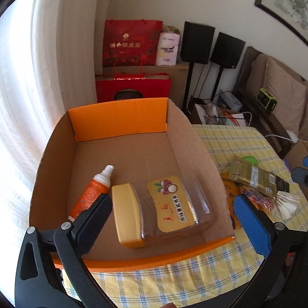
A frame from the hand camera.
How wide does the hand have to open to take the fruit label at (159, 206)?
4.5 centimeters

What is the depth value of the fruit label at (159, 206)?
17.6 centimeters

